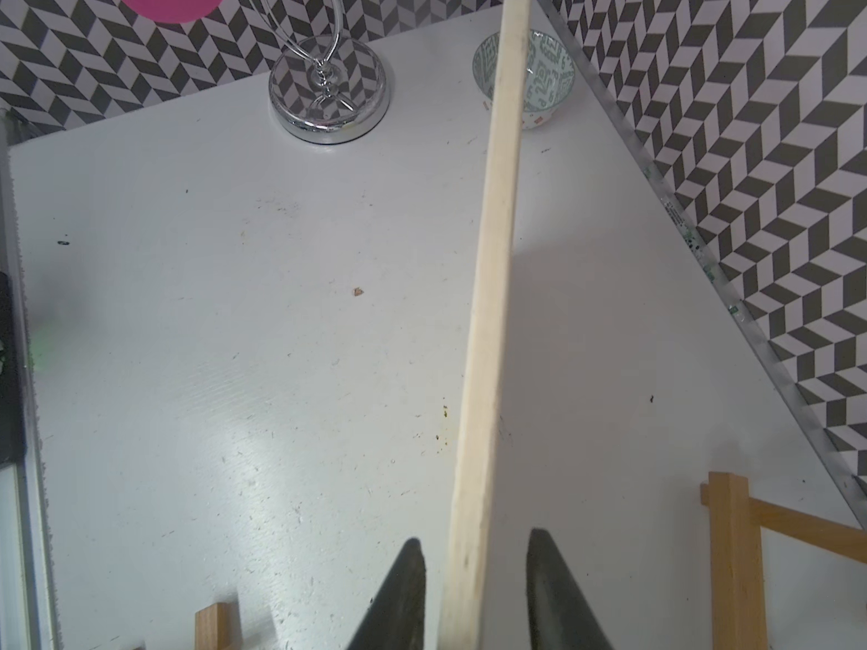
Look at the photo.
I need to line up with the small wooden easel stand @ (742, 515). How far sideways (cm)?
right 25.6

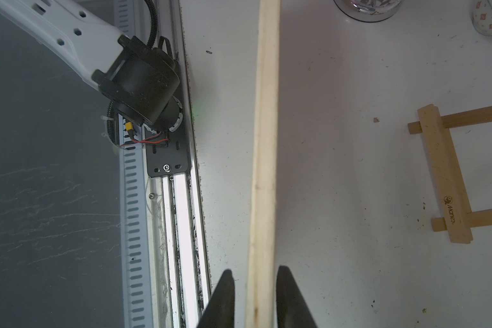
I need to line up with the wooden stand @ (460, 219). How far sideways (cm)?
right 31.3

